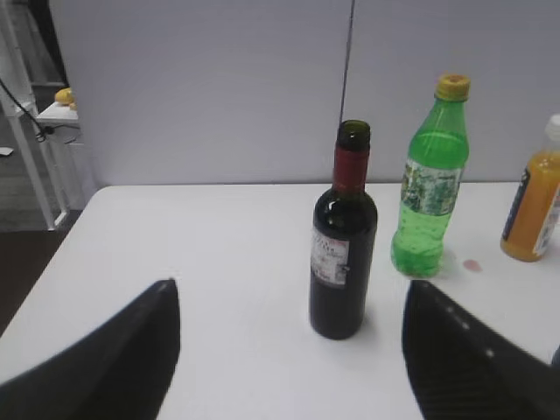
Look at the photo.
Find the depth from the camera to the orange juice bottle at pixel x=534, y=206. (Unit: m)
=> 0.527 metres from the camera.
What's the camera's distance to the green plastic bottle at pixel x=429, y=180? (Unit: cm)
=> Around 45.4 centimetres.
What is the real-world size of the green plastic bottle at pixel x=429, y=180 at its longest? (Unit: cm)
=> Maybe 24.0 centimetres.
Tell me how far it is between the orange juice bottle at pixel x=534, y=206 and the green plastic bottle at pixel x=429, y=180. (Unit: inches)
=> 6.7 inches or so.
